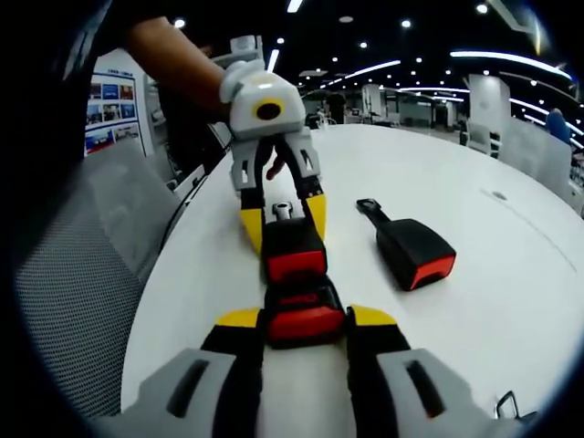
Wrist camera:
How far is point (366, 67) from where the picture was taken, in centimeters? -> Approx. 411.7 centimeters.
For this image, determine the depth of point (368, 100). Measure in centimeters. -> Approx. 454.6 centimeters.
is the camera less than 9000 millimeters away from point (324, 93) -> Yep.
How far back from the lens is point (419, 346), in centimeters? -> Approx. 8.8 centimeters.
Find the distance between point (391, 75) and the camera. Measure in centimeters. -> Approx. 404.1 centimeters.
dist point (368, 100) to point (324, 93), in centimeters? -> Approx. 140.9 centimeters.
